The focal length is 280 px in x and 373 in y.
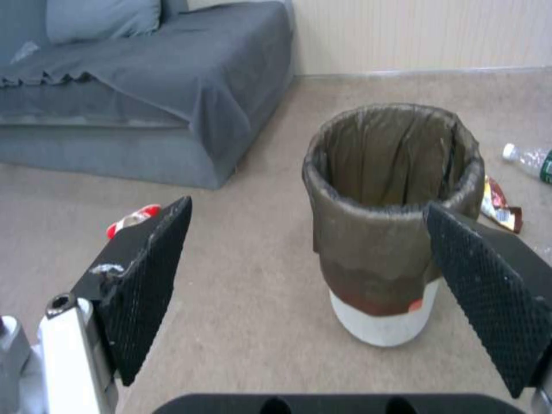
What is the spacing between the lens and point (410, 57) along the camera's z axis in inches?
48.88

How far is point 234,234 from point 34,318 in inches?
20.95

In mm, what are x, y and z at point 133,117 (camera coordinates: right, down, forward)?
(-444, -220, 882)

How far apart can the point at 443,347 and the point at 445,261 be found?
19.04 inches

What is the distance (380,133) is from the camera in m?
0.538

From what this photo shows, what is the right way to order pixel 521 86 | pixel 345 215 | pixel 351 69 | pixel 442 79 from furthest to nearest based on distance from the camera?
pixel 351 69 → pixel 442 79 → pixel 521 86 → pixel 345 215

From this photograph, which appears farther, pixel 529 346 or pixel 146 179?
pixel 146 179

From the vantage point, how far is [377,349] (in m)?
0.514

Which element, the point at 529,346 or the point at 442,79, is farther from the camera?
the point at 442,79

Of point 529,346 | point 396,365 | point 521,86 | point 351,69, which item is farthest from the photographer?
point 351,69

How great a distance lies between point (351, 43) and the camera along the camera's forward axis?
130.2 centimetres

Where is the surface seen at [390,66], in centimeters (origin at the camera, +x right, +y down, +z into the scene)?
(52.3, -49.4, 128.7)

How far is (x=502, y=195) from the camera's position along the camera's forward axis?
65.6 cm

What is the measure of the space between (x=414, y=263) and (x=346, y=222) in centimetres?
9.2

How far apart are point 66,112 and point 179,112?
480mm

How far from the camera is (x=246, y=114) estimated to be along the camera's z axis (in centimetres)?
92.0

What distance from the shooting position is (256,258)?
714mm

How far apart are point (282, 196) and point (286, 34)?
0.628m

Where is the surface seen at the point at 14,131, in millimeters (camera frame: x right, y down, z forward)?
(-1121, -259, 1210)

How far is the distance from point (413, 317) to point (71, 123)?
115.7 centimetres

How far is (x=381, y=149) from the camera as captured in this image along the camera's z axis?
55.0 centimetres

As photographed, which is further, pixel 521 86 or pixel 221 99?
pixel 521 86

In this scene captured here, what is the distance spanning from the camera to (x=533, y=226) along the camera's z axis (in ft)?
2.066
